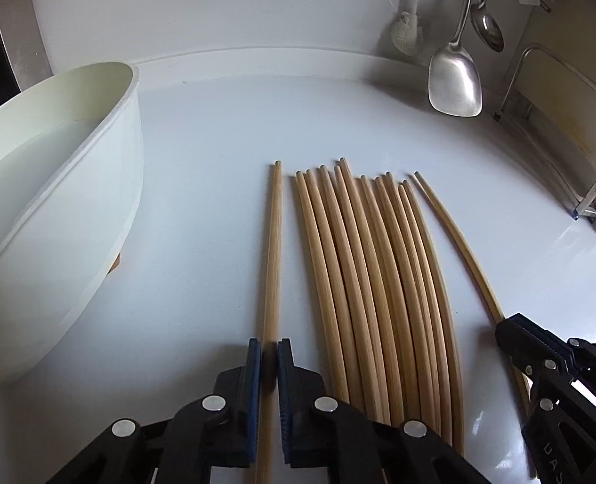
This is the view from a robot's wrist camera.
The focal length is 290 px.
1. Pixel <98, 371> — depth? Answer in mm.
around 106 mm
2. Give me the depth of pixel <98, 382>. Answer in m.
around 0.102 m
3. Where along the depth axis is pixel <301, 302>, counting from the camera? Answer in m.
around 0.142 m
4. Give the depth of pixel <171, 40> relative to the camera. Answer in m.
around 0.272 m
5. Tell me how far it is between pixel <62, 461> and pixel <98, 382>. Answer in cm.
around 5.0 cm
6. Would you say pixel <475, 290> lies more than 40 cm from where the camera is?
no
